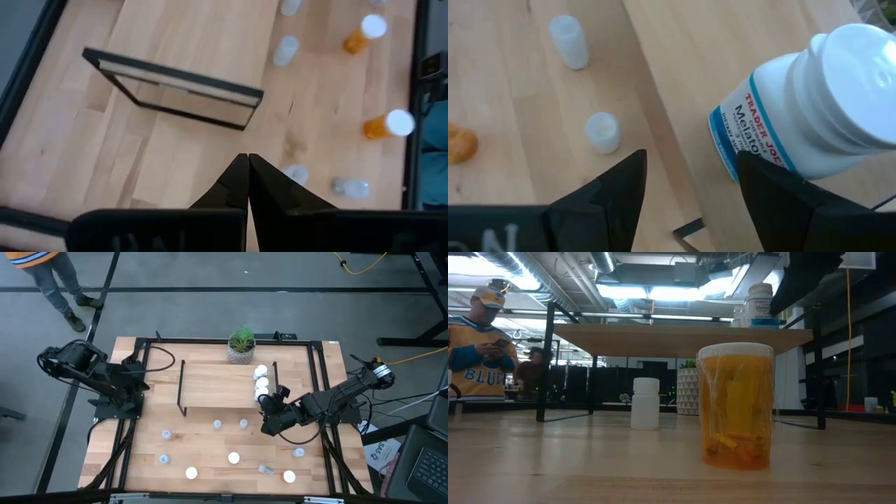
The distance from the camera to the white bottle located at (812, 112) is 3 in.
In the wrist camera image, pointing straight at the white bottle located at (812, 112) requires the gripper to move up.
The white bottle located at (812, 112) is positioned to the gripper's right.
